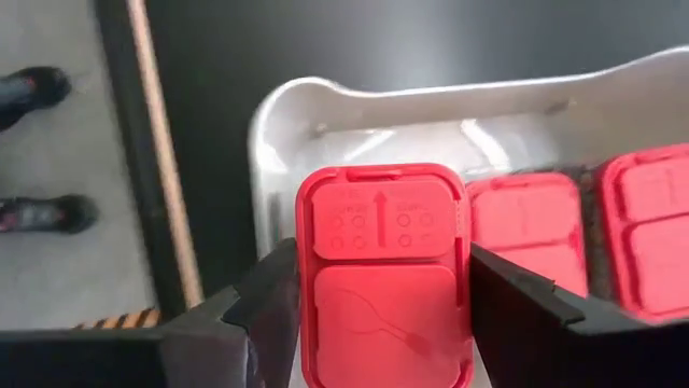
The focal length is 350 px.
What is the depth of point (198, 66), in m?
0.20
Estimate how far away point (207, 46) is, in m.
0.20
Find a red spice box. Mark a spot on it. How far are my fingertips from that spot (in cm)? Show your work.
Where the fingertips would meet: pixel (382, 256), depth ≈ 10.9 cm
Red spice box: pixel (383, 268), depth ≈ 8.6 cm
Forward = object depth - fingertip depth = 8.6 - 10.9 = -2.3 cm
Right of the fingertips ≈ -0.2 cm
Down from the fingertips ≈ -0.1 cm
Straight-line distance = √(forward² + right² + down²) = √((-2.3)² + (-0.2)² + (-0.1)²) = 2.3 cm
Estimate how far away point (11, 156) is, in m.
0.84
